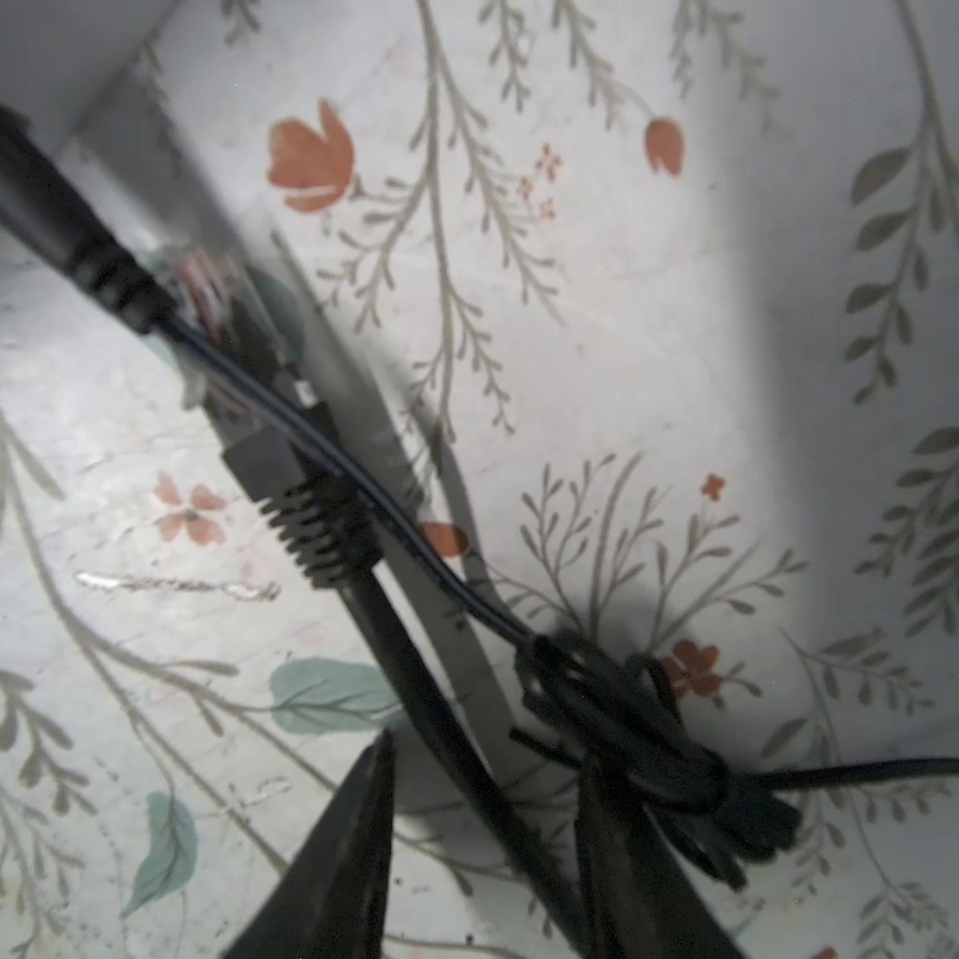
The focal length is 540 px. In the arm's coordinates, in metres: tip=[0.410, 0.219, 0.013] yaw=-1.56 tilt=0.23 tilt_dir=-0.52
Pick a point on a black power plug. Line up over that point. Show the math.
Black power plug: at (21, 198)
Spot straight below the gripper: (480, 775)
Offset right in the image ≈ -0.046 m
Offset up in the image ≈ 0.084 m
Image right, in the arm's axes = (cos(yaw), sin(yaw)) = (cos(-1.56), sin(-1.56)) = (0.011, -1.000)
Image up, in the arm's axes = (-sin(yaw), cos(yaw)) = (1.000, 0.011)
Move = offset right · image right + offset up · image up = -0.046 · (0.011, -1.000) + 0.084 · (1.000, 0.011) = (0.083, 0.047) m
Goal = tip + move = (0.410, 0.219) + (0.083, 0.047) = (0.493, 0.266) m
Distance to move = √(0.083² + 0.047²) = 0.095 m
Lined up before the move (within 0.02 m)? 0.095 ≥ 0.02, so no
